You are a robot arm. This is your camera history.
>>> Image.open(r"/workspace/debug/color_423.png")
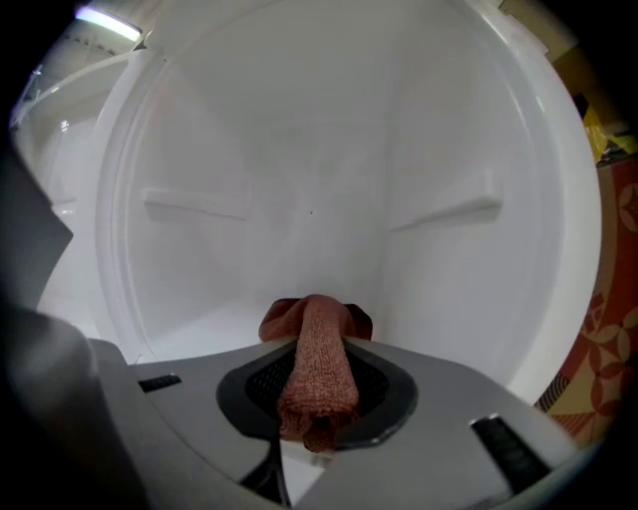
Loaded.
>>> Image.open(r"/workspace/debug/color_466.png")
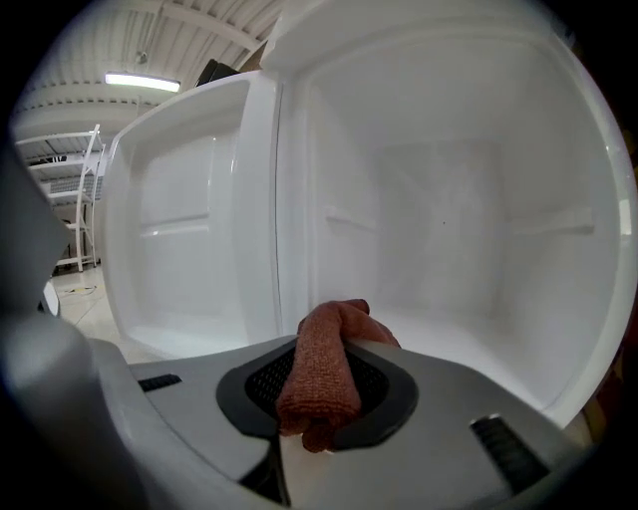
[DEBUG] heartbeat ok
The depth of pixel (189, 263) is 153 millimeters.
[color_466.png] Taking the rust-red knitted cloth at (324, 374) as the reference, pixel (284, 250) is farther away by 67 millimeters.
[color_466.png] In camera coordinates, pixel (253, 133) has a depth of 105 millimeters.
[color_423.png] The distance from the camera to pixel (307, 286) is 213 millimeters.
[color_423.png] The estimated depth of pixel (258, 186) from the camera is 195 millimeters.
